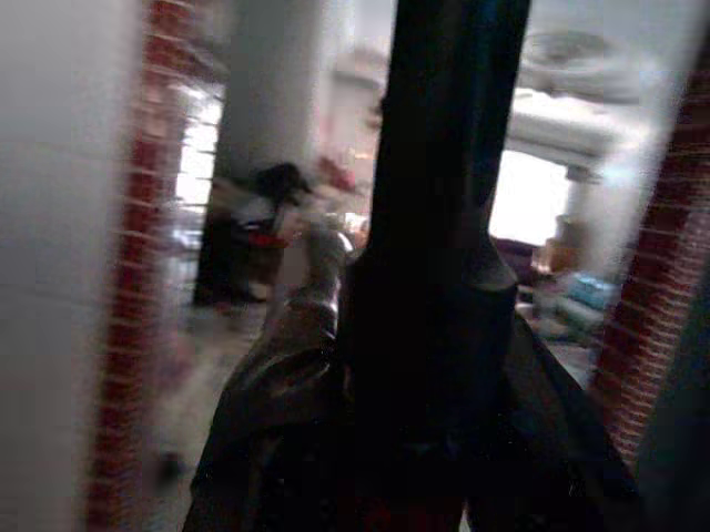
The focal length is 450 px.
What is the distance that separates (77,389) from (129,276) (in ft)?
0.71

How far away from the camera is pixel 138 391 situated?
724mm

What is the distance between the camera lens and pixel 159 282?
0.70m

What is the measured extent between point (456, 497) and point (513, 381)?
1.9 cm

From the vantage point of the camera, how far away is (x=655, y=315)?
80.0cm

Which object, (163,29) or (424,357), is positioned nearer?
(424,357)

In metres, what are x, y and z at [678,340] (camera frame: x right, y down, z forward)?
(0.545, 0.132, 0.769)

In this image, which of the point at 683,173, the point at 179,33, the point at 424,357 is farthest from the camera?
the point at 683,173

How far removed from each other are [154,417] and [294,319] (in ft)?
2.93

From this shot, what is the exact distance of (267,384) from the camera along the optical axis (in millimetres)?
63

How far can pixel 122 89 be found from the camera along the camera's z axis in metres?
0.63

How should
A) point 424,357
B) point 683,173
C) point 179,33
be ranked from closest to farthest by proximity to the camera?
point 424,357 < point 179,33 < point 683,173

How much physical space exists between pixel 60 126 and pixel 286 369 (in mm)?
739

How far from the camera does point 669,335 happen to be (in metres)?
0.78

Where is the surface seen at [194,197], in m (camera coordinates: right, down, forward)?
(-0.285, -0.114, 0.780)

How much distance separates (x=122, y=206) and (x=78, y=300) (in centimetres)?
16.8

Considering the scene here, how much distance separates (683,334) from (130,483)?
38.91 inches

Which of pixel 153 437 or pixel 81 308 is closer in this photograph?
pixel 81 308

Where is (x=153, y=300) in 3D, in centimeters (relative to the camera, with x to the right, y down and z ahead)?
(-31.9, 5.7, 69.6)

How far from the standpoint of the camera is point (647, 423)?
0.77 m

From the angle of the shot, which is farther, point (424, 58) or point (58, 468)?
point (58, 468)

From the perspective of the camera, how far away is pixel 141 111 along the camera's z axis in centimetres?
63.0

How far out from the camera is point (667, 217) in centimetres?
82.8
